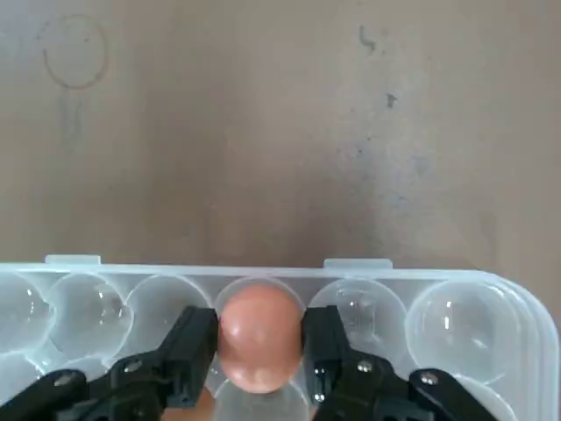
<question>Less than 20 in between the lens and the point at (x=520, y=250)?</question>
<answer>yes</answer>
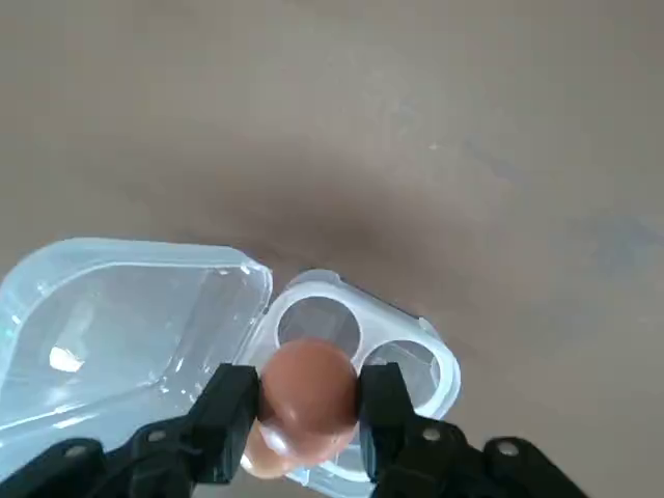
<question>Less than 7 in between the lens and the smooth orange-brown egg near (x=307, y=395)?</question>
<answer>yes</answer>
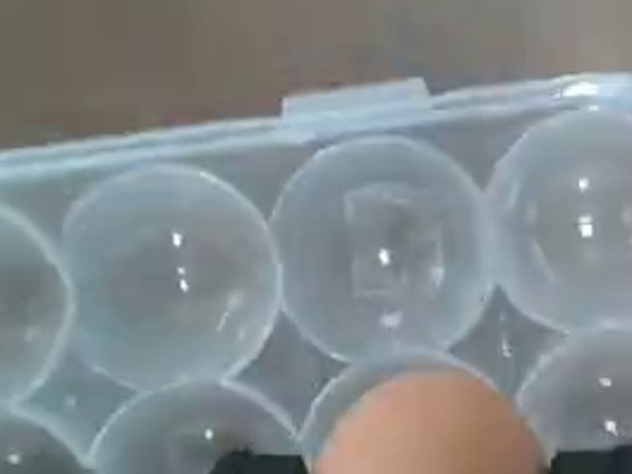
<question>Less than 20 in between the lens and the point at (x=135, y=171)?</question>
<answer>yes</answer>
